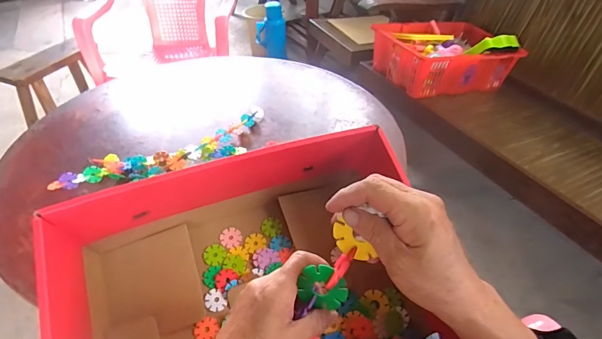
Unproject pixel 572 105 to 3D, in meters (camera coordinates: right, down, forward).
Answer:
(0.864, -0.202, 1.223)

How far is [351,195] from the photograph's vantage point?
282 mm

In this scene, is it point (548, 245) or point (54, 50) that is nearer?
point (548, 245)

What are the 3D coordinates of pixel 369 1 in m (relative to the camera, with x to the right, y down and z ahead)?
(0.240, -0.589, 1.349)

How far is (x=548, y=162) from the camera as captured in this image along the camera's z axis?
3.420ft

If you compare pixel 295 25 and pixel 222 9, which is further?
pixel 295 25

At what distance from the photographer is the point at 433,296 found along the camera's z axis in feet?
0.855

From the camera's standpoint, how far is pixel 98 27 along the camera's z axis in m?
2.147

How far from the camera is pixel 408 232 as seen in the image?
25.9 centimetres

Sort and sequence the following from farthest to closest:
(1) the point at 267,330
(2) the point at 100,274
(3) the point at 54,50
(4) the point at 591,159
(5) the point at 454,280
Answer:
(3) the point at 54,50, (4) the point at 591,159, (2) the point at 100,274, (1) the point at 267,330, (5) the point at 454,280

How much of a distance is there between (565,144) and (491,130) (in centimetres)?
20.8

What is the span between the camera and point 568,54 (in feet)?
3.984

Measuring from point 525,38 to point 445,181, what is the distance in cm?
55.9

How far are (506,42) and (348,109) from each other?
0.686 m

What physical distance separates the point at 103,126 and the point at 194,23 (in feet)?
2.659

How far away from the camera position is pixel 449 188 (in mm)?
1401

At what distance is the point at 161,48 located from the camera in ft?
5.046

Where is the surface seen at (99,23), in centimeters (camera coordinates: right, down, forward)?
(-114.8, -83.0, 219.2)

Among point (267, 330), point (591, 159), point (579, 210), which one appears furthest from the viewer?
point (591, 159)

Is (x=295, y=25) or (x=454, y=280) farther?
(x=295, y=25)

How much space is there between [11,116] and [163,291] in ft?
5.760

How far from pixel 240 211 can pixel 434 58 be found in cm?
89.0

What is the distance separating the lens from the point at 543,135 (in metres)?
1.143
